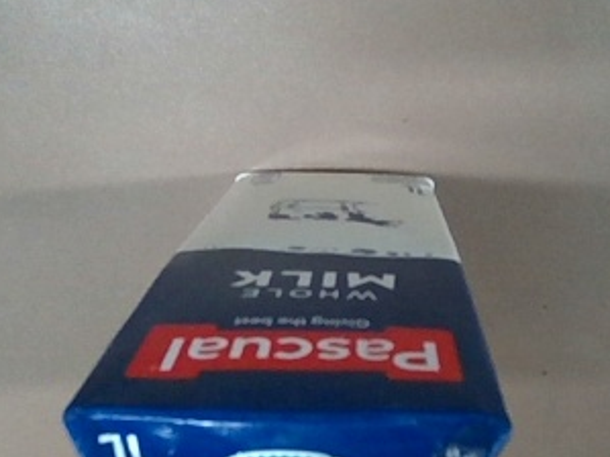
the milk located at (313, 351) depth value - 13.6 cm
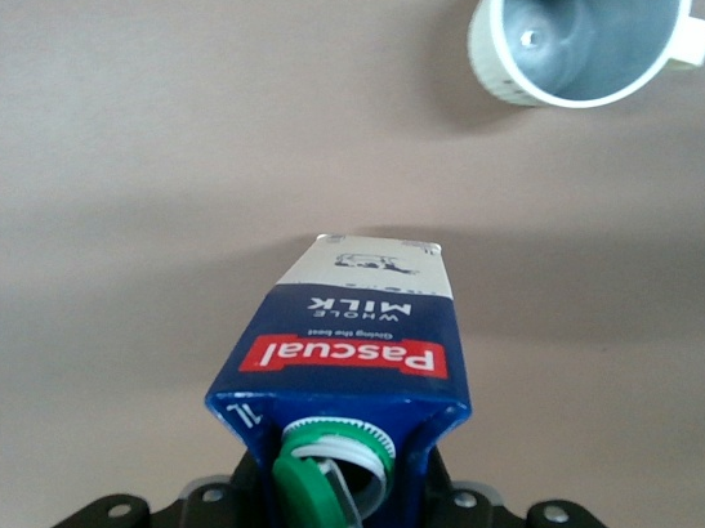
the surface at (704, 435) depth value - 36.0 cm
